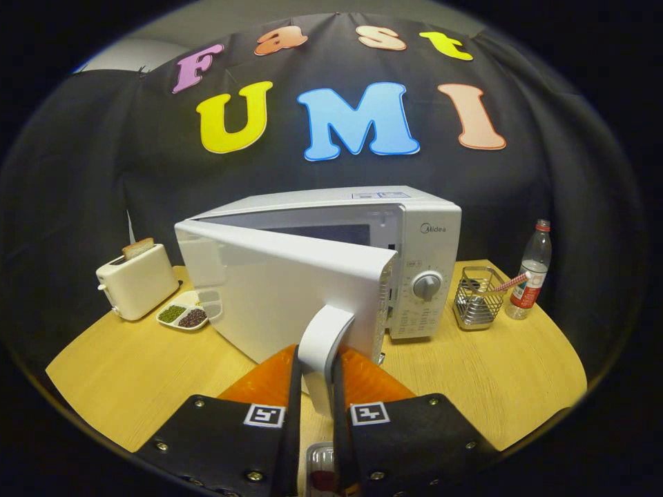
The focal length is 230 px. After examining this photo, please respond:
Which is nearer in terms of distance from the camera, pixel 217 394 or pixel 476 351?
pixel 217 394

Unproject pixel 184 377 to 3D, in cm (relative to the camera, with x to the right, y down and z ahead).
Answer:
(-23.5, 23.9, 24.7)

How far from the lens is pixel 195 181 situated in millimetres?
684

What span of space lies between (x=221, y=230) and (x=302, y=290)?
0.124 metres

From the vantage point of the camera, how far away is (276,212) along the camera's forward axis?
0.893 ft

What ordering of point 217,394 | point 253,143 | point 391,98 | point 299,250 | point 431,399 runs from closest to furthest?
point 431,399 < point 299,250 < point 217,394 < point 391,98 < point 253,143

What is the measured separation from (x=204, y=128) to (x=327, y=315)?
871mm

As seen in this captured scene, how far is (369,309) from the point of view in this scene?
0.382 ft

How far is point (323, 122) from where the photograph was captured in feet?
1.908

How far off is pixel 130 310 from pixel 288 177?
63.3cm

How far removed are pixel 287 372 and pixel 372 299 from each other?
6.3cm

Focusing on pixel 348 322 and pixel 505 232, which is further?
pixel 505 232

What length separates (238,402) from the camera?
0.062 meters

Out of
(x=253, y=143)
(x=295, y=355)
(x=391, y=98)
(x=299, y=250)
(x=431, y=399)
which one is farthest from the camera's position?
(x=253, y=143)

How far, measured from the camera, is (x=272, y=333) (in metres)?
0.191

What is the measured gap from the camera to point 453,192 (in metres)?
0.552

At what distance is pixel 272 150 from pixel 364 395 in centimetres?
73.5

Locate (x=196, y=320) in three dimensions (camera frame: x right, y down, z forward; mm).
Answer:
(-286, 175, 397)

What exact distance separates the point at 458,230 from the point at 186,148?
0.894 metres

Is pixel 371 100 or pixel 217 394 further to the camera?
pixel 371 100

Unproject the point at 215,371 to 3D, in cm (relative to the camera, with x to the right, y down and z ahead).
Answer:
(-18.1, 22.3, 27.1)

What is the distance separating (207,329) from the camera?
1.242 feet

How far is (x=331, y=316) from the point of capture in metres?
0.124
